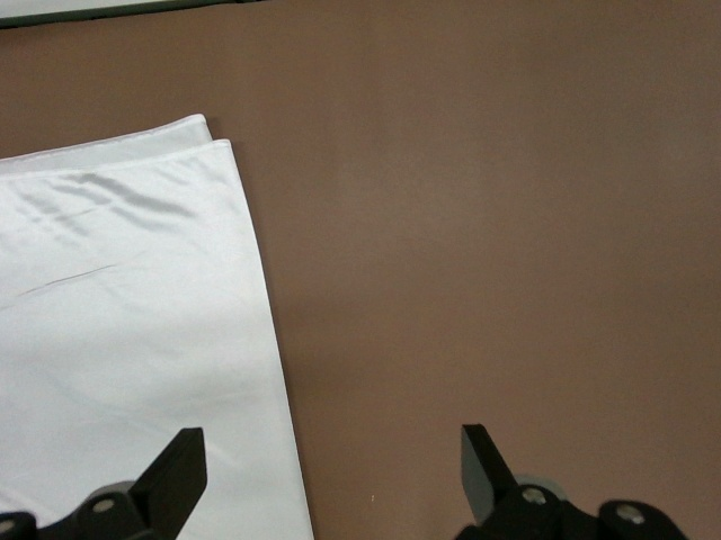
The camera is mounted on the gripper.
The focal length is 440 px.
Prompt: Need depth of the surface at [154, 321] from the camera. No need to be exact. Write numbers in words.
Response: five hundred eighty-nine millimetres

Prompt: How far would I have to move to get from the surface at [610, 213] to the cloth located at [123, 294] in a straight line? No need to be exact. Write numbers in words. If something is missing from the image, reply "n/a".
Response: six hundred eighty-eight millimetres

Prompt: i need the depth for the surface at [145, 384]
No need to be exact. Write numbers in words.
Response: five hundred ninety-three millimetres

